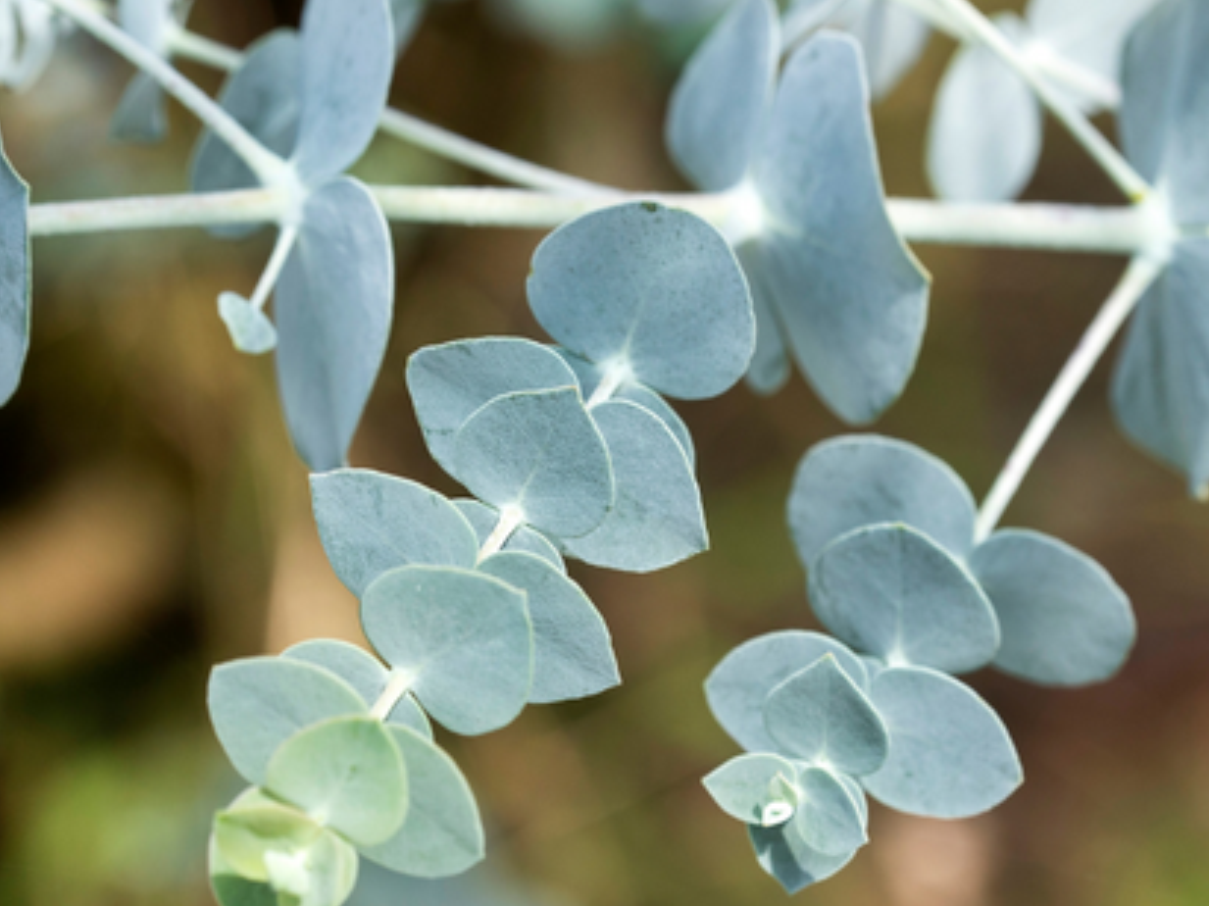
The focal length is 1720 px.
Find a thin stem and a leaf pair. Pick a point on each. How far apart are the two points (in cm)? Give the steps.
Thin stem: at (148, 66), depth ≈ 31.1 cm
Leaf pair: at (804, 207), depth ≈ 32.3 cm
Difference in the image plane ≈ 12.2 cm
Depth difference = 32.3 - 31.1 = 1.2 cm
Straight-line distance = √(difference in the image plane² + depth difference²) = √(12.2² + 1.2²) = 12.3 cm
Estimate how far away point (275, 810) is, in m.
0.252
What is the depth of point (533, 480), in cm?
27.3
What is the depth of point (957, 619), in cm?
30.3
